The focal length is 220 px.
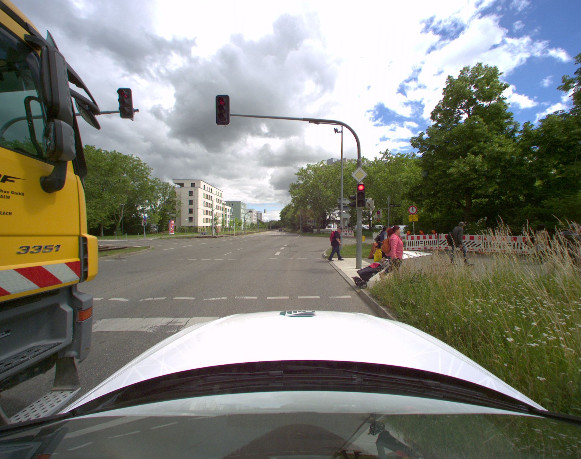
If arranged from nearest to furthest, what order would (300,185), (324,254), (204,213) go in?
(324,254) → (300,185) → (204,213)

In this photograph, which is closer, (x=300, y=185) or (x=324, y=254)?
(x=324, y=254)

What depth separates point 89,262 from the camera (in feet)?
5.91

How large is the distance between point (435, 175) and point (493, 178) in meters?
2.90

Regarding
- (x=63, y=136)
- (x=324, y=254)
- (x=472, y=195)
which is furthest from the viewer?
(x=472, y=195)

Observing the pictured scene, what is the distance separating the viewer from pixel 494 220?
55.4 ft

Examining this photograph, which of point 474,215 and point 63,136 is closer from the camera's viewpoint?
point 63,136

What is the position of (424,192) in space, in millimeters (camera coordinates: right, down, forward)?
(9039, -2424, 15142)

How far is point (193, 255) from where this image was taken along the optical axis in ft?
42.3

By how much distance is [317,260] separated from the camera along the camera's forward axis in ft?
34.5

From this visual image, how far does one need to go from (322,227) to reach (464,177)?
136 feet

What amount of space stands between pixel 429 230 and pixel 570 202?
732 centimetres

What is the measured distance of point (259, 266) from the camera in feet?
29.0

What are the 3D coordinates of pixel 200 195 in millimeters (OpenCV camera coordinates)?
(-31698, -10863, 73271)

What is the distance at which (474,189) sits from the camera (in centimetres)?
1376

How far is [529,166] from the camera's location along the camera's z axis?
13306 millimetres

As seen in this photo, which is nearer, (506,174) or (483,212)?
(506,174)

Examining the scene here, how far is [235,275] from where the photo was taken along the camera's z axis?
730 cm

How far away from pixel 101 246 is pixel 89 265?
0.17 m

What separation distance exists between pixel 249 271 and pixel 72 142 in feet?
22.3

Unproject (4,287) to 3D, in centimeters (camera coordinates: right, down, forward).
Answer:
(-165, 33, 124)

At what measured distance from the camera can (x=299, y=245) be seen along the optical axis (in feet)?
62.2

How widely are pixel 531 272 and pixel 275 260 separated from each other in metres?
8.32
